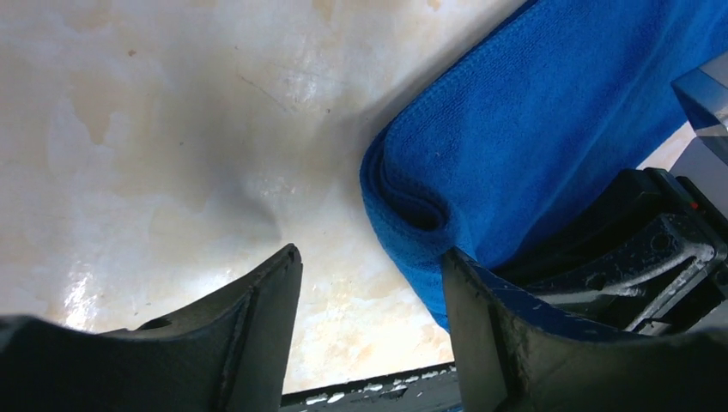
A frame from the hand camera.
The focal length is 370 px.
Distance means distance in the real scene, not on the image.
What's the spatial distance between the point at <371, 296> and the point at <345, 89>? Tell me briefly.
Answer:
11.9 cm or so.
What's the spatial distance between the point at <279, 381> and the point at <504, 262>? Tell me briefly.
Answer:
15.8 cm or so.
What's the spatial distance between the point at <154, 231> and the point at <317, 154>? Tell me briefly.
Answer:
6.4 cm or so.
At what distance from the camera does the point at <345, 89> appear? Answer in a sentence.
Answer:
Its depth is about 13.8 cm.
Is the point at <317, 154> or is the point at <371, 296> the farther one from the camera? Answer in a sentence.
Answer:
The point at <371, 296> is further.
